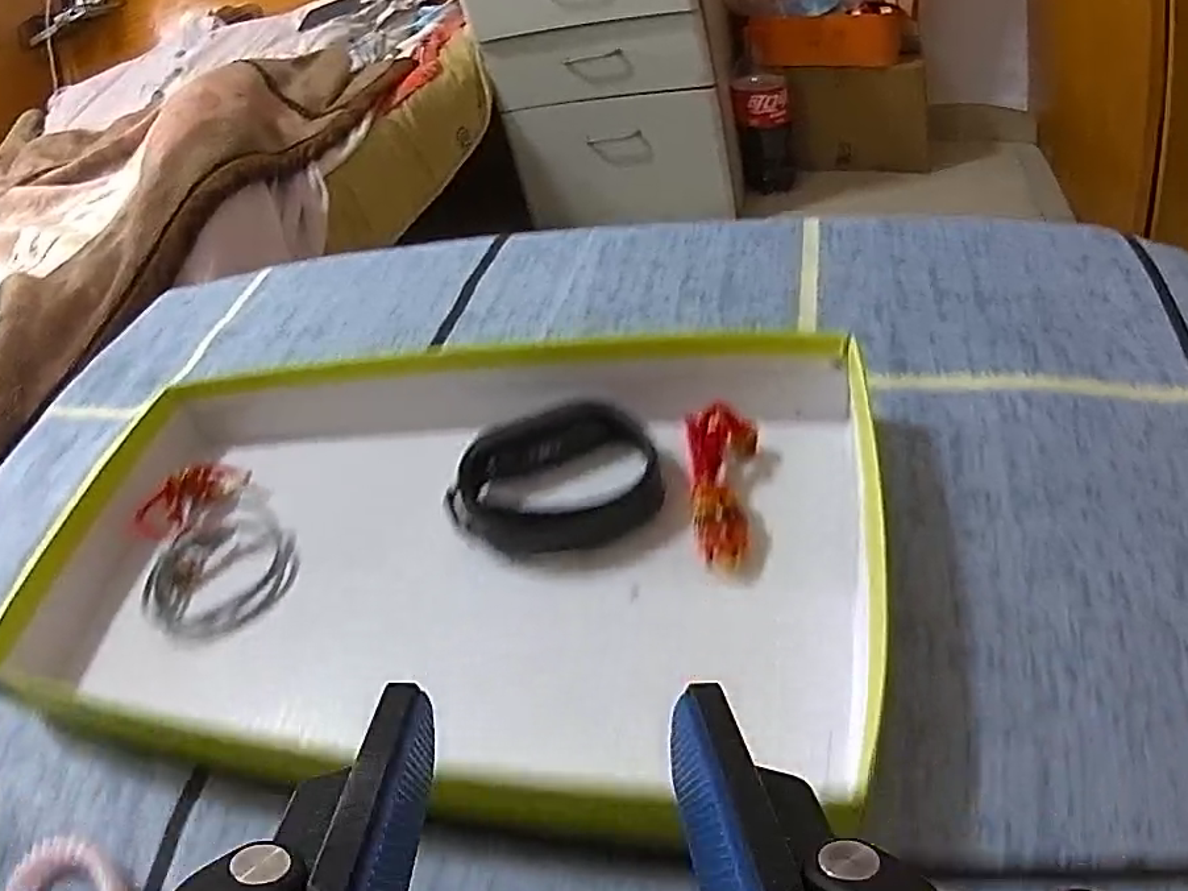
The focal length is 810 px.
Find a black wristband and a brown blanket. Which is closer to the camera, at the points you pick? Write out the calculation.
Black wristband: at (555, 438), depth ≈ 26.2 cm
Brown blanket: at (42, 206), depth ≈ 116.0 cm
Comparison: 26.2 < 116.0
Closer: black wristband
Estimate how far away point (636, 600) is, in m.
0.22
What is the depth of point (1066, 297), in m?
0.27
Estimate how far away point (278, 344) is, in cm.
38.9
